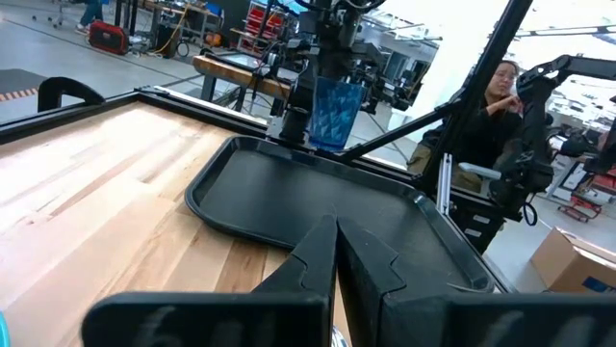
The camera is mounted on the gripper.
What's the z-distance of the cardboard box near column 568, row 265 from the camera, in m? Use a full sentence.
The cardboard box near column 568, row 265 has a depth from the camera of 2.437 metres.
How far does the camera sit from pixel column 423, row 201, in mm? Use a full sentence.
Looking through the camera, pixel column 423, row 201 is about 678 millimetres away.
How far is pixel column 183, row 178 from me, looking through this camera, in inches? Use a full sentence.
The distance from the camera to pixel column 183, row 178 is 18.5 inches.
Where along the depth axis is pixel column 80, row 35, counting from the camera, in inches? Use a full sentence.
The distance from the camera to pixel column 80, row 35 is 187.8 inches.
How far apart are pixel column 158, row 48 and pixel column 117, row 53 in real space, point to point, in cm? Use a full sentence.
The 3D distance between pixel column 158, row 48 and pixel column 117, row 53 comes to 66.3 centimetres.
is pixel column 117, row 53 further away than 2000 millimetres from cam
yes
